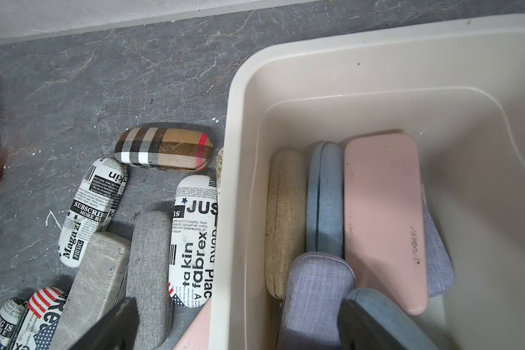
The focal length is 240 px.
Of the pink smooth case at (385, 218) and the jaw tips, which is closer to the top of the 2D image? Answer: The pink smooth case at (385, 218).
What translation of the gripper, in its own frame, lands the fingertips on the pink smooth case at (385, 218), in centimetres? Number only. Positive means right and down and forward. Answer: [+14.3, +5.6, +13.3]
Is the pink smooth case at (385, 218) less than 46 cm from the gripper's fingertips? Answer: Yes.
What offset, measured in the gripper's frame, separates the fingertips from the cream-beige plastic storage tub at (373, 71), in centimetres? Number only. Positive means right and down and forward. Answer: [+10.4, -7.1, +14.2]
